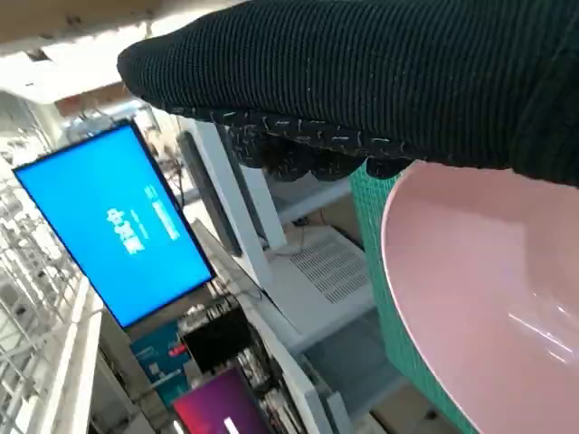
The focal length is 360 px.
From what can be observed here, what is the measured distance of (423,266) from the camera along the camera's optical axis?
7.91 inches

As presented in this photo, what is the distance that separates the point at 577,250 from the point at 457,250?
5.1 centimetres

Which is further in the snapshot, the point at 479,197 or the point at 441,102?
the point at 479,197

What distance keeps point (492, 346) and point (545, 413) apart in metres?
0.036

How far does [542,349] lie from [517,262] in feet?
0.157

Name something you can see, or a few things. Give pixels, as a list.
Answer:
- blue screen (114, 223)

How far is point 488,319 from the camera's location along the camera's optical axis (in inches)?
8.11

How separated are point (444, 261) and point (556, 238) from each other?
0.052 meters

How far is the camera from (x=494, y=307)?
8.09 inches

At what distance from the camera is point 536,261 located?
0.612 ft

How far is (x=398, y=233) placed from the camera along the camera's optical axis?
0.619 ft

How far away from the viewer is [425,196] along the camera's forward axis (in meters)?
0.173

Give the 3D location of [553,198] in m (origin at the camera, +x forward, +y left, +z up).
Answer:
(0.165, -0.120, 0.008)

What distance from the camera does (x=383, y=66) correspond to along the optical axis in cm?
6.1

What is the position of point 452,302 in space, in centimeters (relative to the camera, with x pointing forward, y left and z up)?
(20.8, -9.4, -5.0)

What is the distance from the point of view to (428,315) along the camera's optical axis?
0.695ft

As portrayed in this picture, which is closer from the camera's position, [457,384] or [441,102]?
[441,102]

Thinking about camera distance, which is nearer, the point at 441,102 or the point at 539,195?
the point at 441,102
